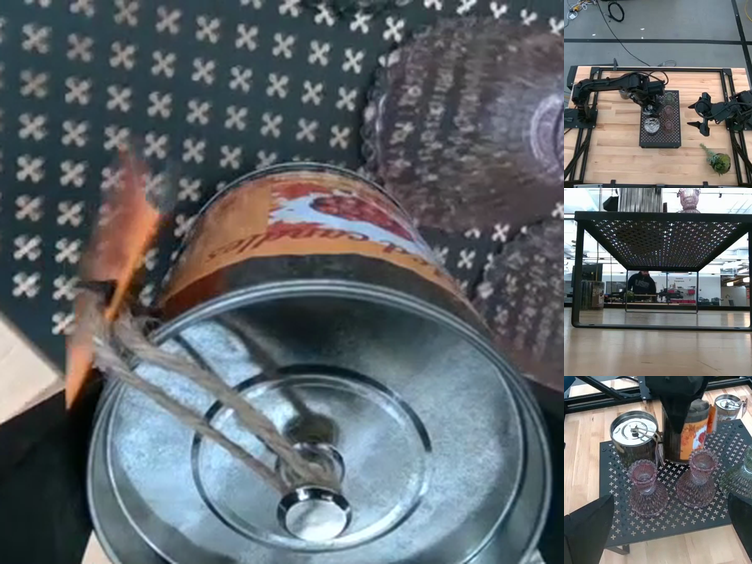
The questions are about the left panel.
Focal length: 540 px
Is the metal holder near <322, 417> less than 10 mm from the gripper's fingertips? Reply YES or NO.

NO

